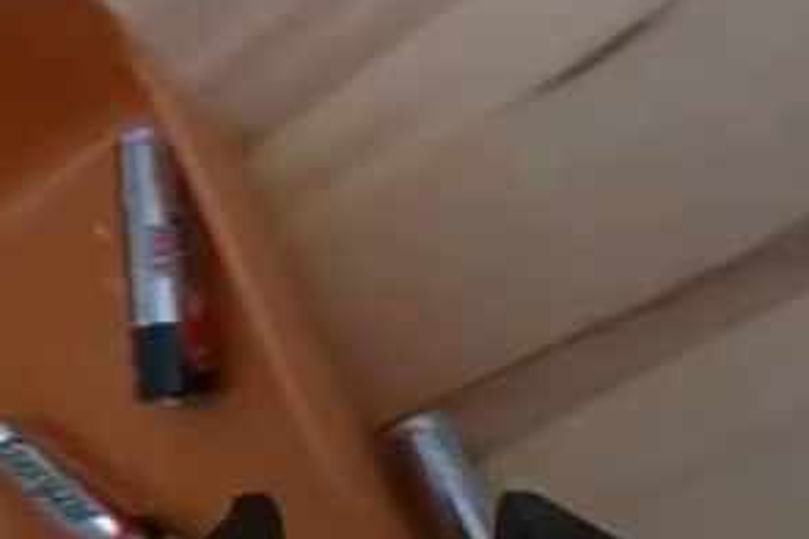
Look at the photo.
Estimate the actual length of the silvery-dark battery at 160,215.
Maybe 5.2 cm.
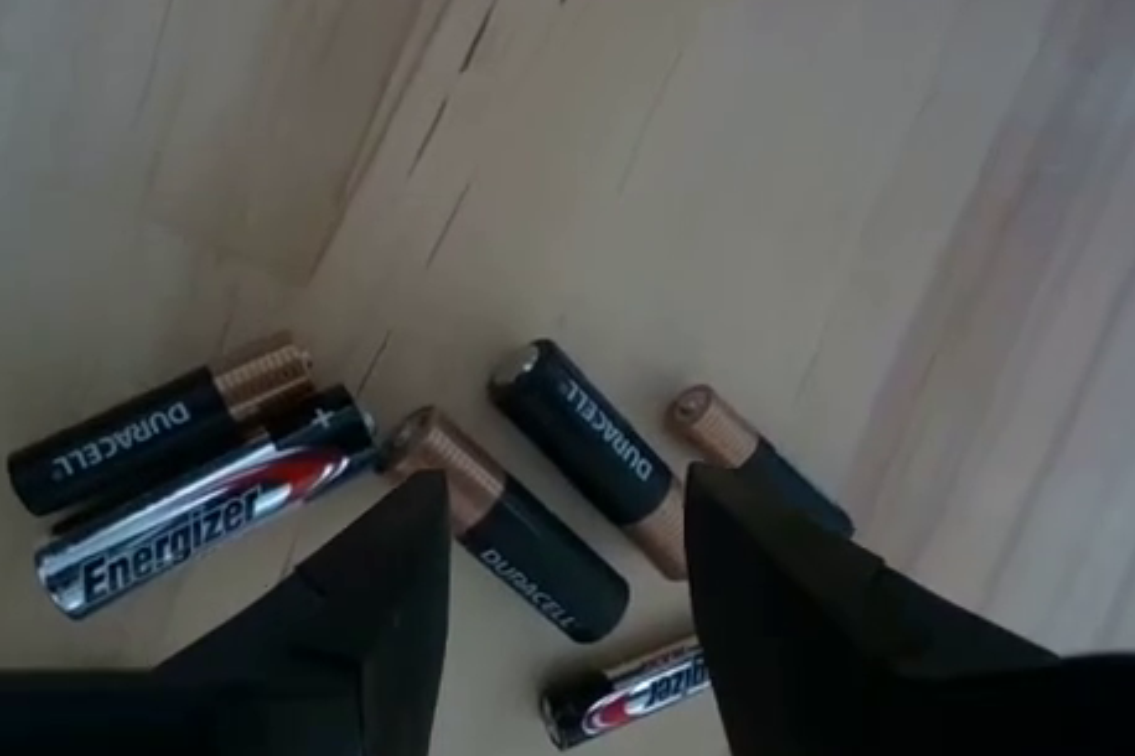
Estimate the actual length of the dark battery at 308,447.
Maybe 5.0 cm.
